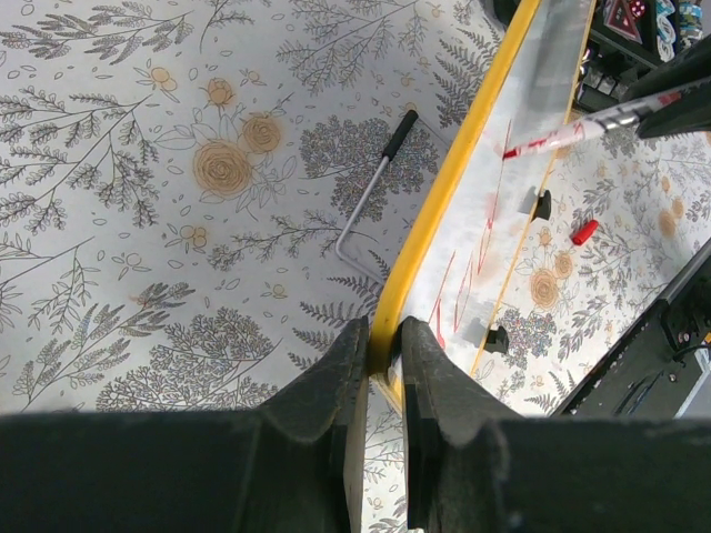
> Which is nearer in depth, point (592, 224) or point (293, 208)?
It's point (293, 208).
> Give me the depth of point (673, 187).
Estimated at 24.1 in.
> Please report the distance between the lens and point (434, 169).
Roughly 16.8 in.
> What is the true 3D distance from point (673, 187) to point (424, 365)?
That's roughly 26.6 in.
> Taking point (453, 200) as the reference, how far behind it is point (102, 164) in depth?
That's about 6.3 in.
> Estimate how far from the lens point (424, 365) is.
3.9 in.
